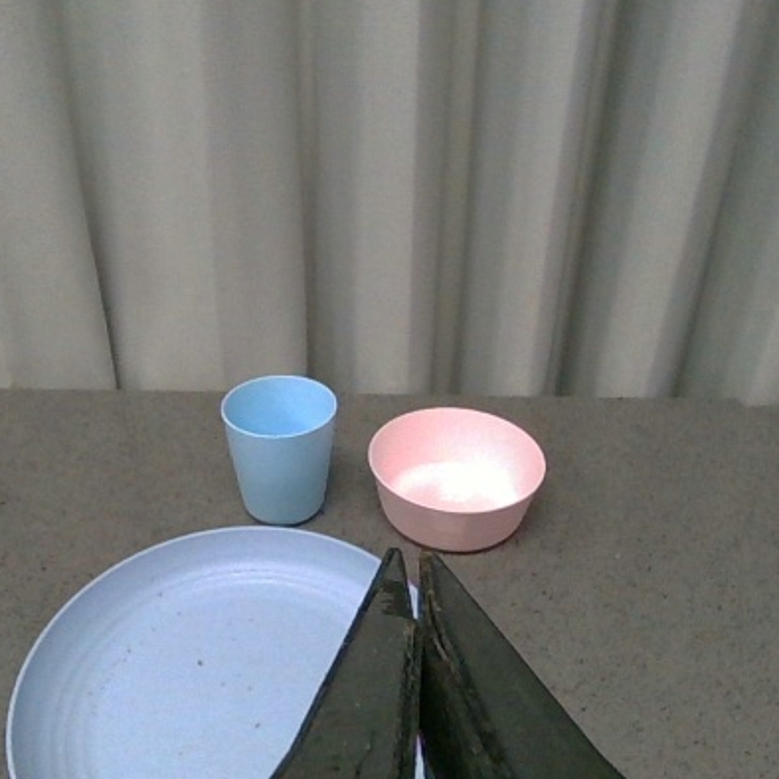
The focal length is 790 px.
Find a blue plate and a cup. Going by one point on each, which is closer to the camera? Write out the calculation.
Blue plate: at (147, 700), depth ≈ 40.9 cm
Cup: at (281, 447), depth ≈ 49.5 cm
Depths: 40.9 < 49.5
Answer: blue plate
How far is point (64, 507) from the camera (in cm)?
56.4
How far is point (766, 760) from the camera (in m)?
0.39
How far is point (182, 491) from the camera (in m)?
0.58
